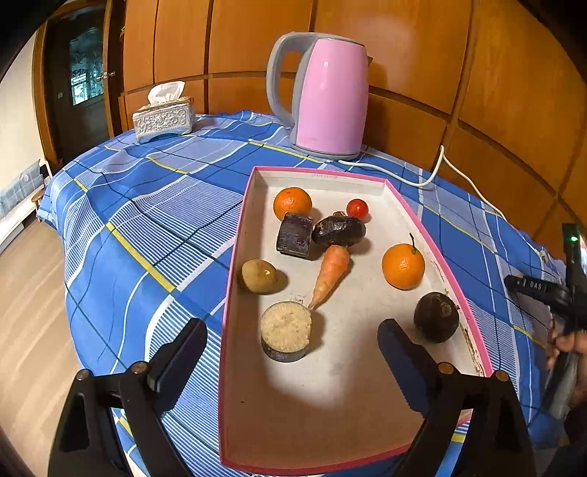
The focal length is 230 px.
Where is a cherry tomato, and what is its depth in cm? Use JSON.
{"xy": [357, 207], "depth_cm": 23.8}
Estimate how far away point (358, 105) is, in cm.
31.8
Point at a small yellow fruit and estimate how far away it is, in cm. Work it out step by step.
Position in the image: (257, 274)
Endpoints: (240, 276), (277, 276)
Apparent size = 277 - 240 = 37 px
Physical size ≈ 2.7 cm
Depth = focal length * physical size / apparent size = 230 * 2.7 / 37 = 16.8 cm
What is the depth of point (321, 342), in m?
0.148
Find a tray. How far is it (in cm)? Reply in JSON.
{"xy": [333, 410], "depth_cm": 11.4}
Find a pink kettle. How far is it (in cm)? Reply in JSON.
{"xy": [331, 86], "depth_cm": 28.9}
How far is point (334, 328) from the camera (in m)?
0.156
